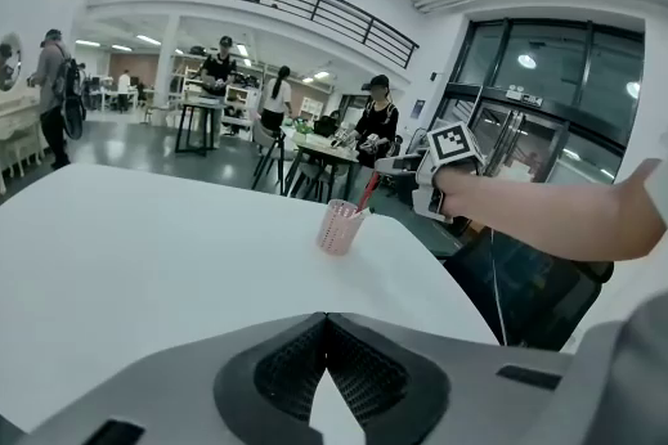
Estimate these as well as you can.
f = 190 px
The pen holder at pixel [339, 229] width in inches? 3.0 inches or so.
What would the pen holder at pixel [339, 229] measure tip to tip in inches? 4.9 inches, roughly.
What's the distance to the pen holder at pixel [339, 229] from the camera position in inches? 15.9 inches or so.
